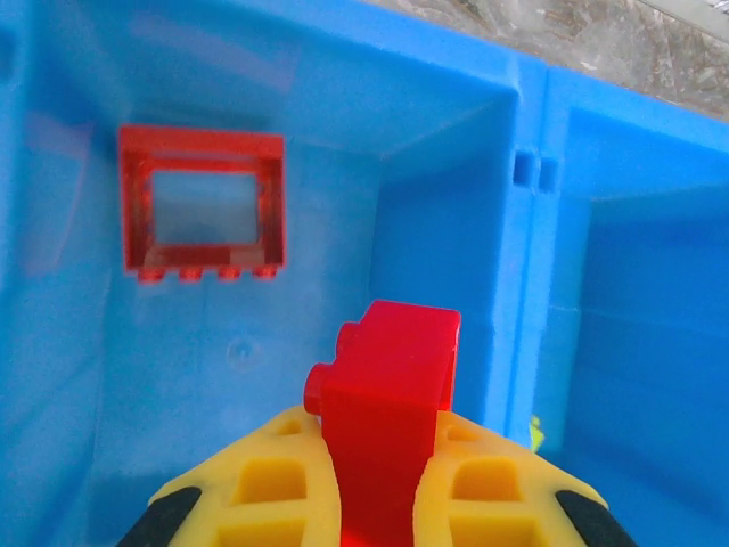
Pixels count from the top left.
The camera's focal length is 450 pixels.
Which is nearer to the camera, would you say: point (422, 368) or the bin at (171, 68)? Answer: point (422, 368)
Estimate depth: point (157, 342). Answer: 8.2 inches
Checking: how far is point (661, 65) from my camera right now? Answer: 12.6 inches
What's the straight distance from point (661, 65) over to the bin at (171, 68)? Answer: 13.2 inches
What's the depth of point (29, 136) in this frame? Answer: 4.1 inches
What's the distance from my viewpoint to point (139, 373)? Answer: 8.1 inches
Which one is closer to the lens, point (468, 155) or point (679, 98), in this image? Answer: point (468, 155)
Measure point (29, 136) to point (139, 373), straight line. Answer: 5.2 inches
